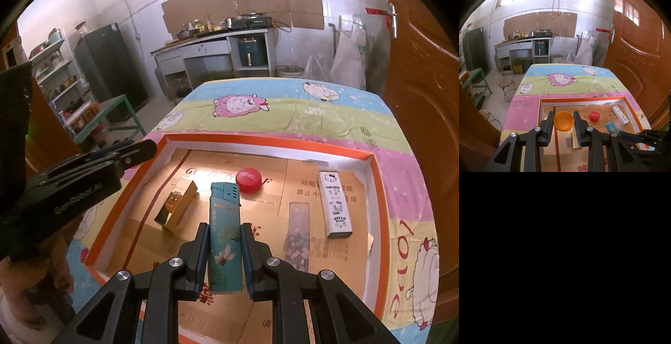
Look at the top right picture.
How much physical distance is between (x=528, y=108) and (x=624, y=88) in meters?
0.461

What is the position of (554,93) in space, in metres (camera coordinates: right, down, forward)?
(-0.035, 0.005, 0.278)

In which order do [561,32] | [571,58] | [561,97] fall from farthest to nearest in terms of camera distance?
[561,32] → [571,58] → [561,97]

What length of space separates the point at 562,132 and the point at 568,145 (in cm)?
3.4

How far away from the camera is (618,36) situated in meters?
0.557

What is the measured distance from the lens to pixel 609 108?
24.4 cm

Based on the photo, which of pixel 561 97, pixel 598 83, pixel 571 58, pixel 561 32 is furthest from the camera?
pixel 561 32

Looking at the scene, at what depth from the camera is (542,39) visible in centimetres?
124.7

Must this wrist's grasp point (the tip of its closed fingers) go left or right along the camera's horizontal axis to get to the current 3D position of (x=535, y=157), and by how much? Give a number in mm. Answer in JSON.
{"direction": "left", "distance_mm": 21}

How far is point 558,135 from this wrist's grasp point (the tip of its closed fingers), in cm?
7.3

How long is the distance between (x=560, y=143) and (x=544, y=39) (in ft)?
5.130

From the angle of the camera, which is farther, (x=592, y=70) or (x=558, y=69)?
(x=592, y=70)

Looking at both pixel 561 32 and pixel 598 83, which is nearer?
pixel 598 83

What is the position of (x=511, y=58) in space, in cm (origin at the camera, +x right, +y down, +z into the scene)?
(-110.5, -71.6, 134.2)

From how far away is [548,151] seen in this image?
0.135 meters

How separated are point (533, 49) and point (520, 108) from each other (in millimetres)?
1481

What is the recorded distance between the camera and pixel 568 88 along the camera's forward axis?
0.308 m

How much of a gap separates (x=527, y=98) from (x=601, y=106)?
24.7 centimetres

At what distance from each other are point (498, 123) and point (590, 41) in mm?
1765

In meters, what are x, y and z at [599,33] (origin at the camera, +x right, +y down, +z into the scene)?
(0.765, -1.288, 1.284)

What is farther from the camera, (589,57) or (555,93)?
(589,57)

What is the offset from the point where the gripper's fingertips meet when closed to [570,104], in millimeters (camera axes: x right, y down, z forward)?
(17, 0, 103)

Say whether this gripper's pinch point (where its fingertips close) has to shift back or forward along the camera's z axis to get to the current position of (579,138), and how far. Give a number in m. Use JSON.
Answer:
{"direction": "back", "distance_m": 0.056}

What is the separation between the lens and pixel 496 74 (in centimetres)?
153.2

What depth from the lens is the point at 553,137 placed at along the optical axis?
0.160 m

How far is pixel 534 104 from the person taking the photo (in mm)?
234

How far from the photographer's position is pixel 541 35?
1.087 m
